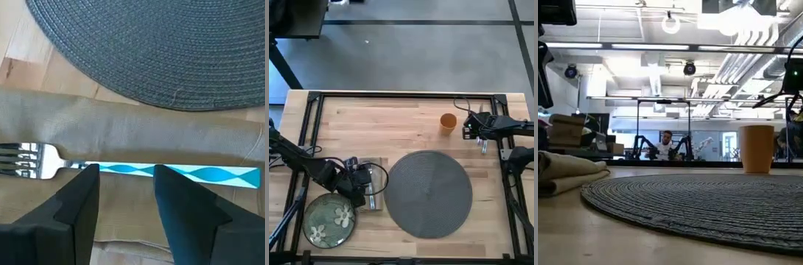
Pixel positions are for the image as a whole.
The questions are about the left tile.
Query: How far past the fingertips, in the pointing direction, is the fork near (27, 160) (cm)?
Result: about 8.1 cm
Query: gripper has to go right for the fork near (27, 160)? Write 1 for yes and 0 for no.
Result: 0
